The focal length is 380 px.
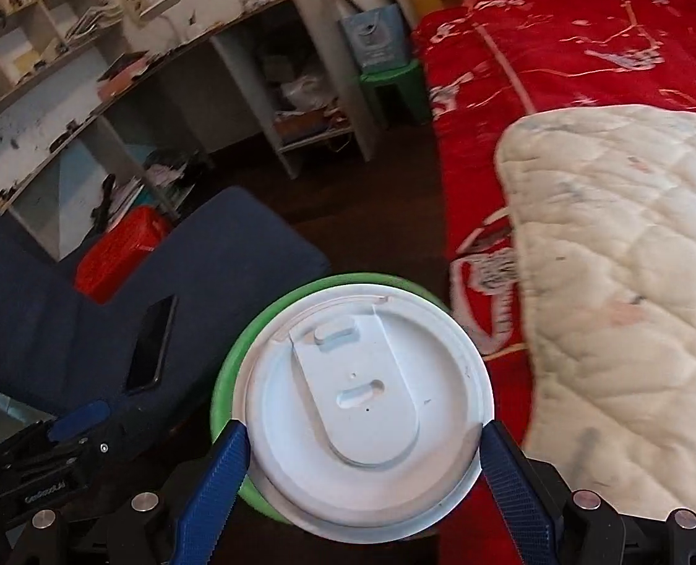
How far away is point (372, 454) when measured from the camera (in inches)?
4.11

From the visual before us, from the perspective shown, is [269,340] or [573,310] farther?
[573,310]

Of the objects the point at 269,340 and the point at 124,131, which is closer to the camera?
the point at 269,340

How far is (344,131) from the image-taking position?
55.93 inches

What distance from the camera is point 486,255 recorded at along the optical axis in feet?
1.228

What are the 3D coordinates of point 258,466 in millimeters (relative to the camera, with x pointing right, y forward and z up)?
(-29, 107, -57)

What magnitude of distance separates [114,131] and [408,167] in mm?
1396

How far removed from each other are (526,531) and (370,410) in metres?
0.059

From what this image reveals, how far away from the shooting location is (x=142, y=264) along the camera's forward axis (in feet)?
2.347

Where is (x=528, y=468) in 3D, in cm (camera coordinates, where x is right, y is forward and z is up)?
(4.5, 7.8, -4.5)

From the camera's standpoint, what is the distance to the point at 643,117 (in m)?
0.316

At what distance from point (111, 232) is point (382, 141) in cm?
116.0

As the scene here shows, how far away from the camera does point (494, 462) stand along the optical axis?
0.093 m

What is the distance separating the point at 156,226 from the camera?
0.844 meters

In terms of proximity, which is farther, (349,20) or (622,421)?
(349,20)

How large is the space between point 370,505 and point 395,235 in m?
1.108

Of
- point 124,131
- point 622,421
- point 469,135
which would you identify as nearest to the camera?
point 622,421

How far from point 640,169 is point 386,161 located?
1.263 m

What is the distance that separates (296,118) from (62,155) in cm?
117.9

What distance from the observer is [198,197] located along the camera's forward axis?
199.1 centimetres

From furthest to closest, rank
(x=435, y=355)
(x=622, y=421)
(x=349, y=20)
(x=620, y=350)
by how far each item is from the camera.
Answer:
(x=349, y=20)
(x=620, y=350)
(x=622, y=421)
(x=435, y=355)

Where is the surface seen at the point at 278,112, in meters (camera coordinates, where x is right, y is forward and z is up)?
(-0.296, 1.495, 0.731)

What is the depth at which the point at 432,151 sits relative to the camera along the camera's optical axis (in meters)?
1.397
